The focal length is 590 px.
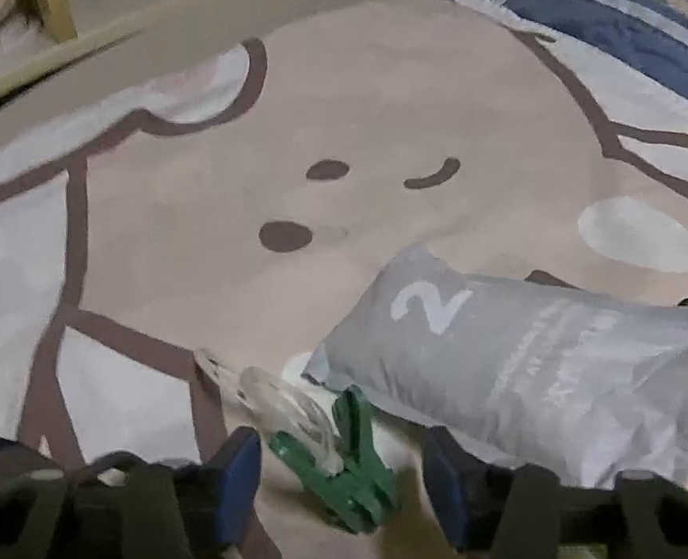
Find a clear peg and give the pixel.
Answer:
[276, 400]

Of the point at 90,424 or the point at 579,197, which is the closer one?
the point at 90,424

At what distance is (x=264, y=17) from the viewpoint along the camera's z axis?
46.9 centimetres

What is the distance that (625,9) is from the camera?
35.8cm

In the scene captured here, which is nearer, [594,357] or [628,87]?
[594,357]

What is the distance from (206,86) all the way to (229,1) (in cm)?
20.9

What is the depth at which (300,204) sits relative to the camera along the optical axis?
0.916 ft

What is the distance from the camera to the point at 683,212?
26.1cm

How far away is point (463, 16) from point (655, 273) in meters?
0.249

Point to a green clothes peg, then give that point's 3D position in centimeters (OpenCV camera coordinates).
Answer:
(348, 472), at (0.1, 5.6, 16.6)

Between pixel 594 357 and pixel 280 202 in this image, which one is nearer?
pixel 594 357

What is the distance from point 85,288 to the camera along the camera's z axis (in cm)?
24.2

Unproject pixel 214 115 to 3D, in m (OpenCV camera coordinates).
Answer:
(-0.075, -0.095, 0.328)

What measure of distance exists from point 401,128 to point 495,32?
12.9 centimetres

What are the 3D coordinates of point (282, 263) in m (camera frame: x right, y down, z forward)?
(-0.026, -0.007, 0.250)

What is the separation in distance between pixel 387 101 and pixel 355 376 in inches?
7.47

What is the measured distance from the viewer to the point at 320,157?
0.304m

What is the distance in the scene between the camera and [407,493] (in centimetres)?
18.4

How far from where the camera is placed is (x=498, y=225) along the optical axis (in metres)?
0.270
